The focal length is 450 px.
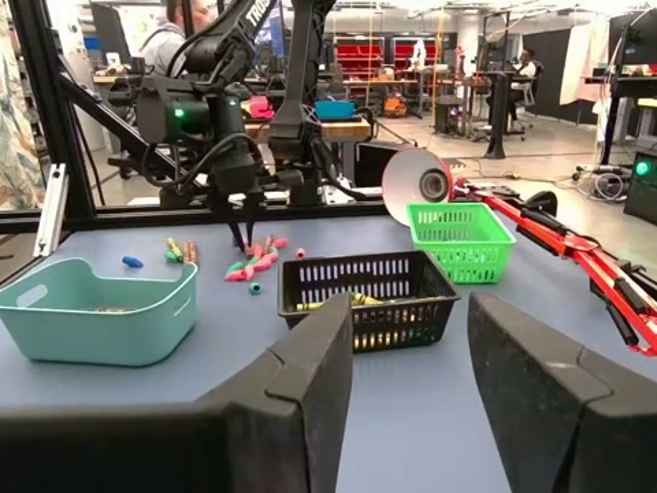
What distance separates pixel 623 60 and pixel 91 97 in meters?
3.927

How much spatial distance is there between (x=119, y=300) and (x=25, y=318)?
104 mm

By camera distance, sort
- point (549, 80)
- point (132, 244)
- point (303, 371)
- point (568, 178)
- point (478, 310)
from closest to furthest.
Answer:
point (303, 371) → point (478, 310) → point (132, 244) → point (568, 178) → point (549, 80)

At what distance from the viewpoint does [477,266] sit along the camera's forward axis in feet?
1.616

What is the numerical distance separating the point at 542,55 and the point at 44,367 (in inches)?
196.76

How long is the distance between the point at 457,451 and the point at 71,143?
70.0cm

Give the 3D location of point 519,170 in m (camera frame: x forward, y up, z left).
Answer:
(3.932, 0.696, -1.750)

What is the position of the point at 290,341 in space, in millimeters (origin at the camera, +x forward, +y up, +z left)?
(79, -17, 6)

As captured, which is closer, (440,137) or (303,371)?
(303,371)

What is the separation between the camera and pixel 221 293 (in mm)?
516

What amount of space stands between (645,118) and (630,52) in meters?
0.527

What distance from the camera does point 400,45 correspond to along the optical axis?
13.992 ft

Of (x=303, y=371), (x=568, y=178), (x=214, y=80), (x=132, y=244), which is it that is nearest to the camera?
(x=303, y=371)

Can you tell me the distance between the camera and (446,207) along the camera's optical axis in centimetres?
61.5

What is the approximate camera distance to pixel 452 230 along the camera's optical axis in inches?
24.41

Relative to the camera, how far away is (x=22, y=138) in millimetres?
3242

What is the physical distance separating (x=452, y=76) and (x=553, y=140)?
1328mm

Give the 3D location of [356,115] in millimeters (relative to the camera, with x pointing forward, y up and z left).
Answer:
(2268, 667, -147)

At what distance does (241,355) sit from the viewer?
40.2cm

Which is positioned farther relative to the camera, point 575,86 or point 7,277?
point 575,86

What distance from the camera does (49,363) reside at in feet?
1.325

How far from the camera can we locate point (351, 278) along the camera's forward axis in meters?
0.460
